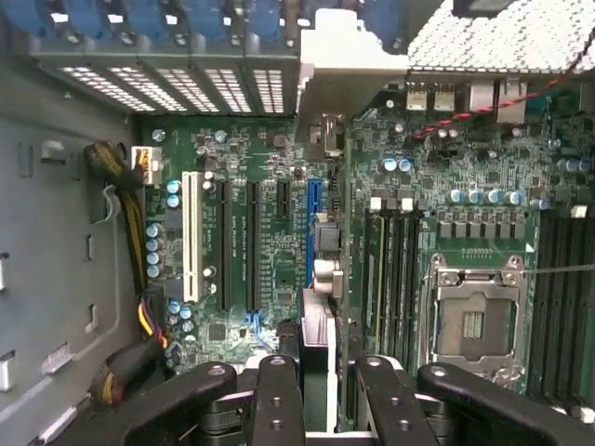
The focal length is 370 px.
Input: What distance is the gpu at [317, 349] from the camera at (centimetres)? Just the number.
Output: 12.0
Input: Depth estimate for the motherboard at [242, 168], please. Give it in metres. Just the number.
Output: 0.249
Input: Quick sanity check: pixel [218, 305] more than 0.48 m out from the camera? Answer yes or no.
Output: no
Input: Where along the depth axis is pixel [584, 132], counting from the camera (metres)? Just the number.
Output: 0.251
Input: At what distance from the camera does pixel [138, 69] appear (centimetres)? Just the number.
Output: 15.2
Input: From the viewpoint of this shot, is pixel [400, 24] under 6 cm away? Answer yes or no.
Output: no
